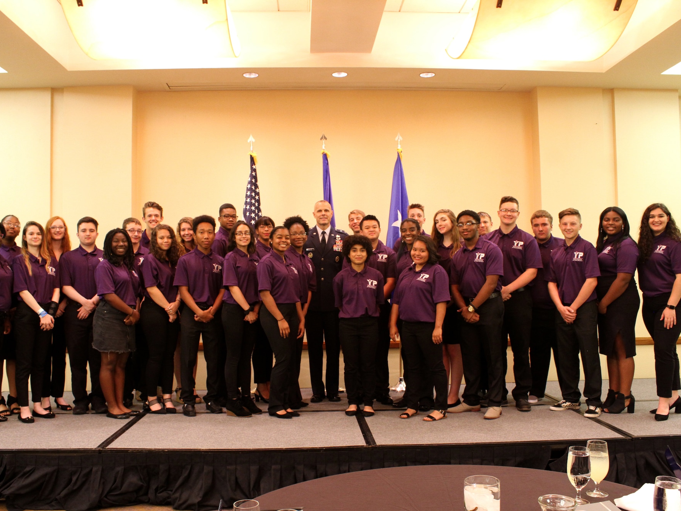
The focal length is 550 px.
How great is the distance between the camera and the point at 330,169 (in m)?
6.83

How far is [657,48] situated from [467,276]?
3435 mm

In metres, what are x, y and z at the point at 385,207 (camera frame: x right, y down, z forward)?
(0.56, -0.59, 6.85)

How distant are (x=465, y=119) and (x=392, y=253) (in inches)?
115

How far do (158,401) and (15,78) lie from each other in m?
4.13

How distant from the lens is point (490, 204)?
6929mm

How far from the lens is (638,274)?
14.2ft

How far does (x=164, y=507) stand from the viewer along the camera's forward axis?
3424 mm

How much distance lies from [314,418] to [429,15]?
4.66m

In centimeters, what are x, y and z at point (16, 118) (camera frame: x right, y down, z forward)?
(-385, -163, 638)

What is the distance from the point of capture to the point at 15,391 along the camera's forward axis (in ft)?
14.8

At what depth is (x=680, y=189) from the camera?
6.71 metres

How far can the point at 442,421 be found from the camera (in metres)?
4.16

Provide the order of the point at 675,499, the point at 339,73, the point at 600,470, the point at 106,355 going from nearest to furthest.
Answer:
the point at 675,499, the point at 600,470, the point at 106,355, the point at 339,73

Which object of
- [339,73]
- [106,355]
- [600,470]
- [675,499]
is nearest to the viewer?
[675,499]

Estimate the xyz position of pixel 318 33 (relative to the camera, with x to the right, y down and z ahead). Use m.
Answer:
(-0.23, -2.26, 5.54)

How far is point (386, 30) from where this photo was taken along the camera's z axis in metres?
6.16

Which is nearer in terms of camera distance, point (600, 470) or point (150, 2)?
point (600, 470)

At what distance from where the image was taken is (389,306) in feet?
15.9

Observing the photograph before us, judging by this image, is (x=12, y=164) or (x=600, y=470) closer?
(x=600, y=470)

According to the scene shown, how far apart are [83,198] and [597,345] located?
557cm

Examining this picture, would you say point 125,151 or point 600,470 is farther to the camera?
point 125,151

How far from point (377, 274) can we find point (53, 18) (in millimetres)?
4381
